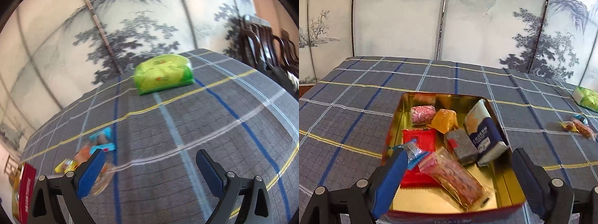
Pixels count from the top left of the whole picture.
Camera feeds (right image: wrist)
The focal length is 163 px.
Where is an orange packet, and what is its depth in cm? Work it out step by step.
Position in the image: (445, 119)
Opposite edges: (440, 132), (452, 110)
Apparent size = sqrt((452 - 440)^2 + (132 - 110)^2) = 25 px
Physical size: about 4.5 cm
Distance from the camera = focal length * physical size / apparent size = 163 * 4.5 / 25 = 29.3 cm
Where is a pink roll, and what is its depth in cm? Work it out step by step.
Position in the image: (422, 114)
Opposite edges: (410, 116), (435, 114)
Apparent size = sqrt((435 - 410)^2 + (116 - 114)^2) = 25 px
Physical size: about 4.8 cm
Distance from the camera = focal length * physical size / apparent size = 163 * 4.8 / 25 = 31.3 cm
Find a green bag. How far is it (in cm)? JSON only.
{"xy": [589, 98], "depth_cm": 49.4}
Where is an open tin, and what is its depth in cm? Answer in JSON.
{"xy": [510, 194], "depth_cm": 19.5}
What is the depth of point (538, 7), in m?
0.642
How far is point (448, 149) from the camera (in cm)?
26.1
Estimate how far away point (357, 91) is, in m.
0.382
